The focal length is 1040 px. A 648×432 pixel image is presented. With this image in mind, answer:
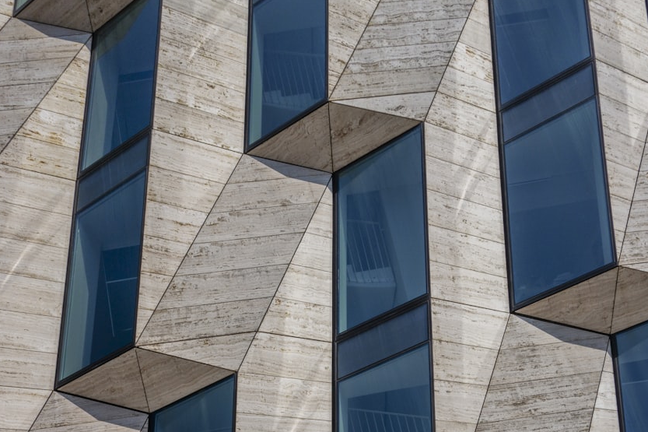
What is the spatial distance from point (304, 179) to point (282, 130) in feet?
3.03

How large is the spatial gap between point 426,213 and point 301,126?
9.00 feet

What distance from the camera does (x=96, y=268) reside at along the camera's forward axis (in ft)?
54.7

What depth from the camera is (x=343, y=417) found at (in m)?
15.4

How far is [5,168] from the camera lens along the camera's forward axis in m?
17.4

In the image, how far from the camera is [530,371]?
14542 millimetres

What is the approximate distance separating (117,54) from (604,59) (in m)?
8.47

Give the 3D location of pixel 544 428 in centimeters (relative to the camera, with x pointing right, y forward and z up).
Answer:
(300, 1408, -288)

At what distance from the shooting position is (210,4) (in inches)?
716

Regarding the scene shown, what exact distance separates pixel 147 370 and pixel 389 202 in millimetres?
4535

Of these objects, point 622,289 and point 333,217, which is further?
point 333,217

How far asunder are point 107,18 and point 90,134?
7.83ft

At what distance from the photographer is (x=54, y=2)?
19.0 metres

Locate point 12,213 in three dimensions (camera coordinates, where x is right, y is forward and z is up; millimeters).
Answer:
(-5109, 17103, 38)

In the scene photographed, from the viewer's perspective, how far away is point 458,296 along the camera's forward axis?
589 inches

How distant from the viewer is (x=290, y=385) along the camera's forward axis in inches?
610

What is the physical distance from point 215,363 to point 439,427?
3.58 meters

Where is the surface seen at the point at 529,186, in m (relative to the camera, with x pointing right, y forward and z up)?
(3.12, 15.78, 0.45)

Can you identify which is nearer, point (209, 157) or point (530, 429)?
point (530, 429)

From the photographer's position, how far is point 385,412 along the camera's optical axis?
14.9m

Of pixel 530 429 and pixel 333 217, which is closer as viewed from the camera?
pixel 530 429
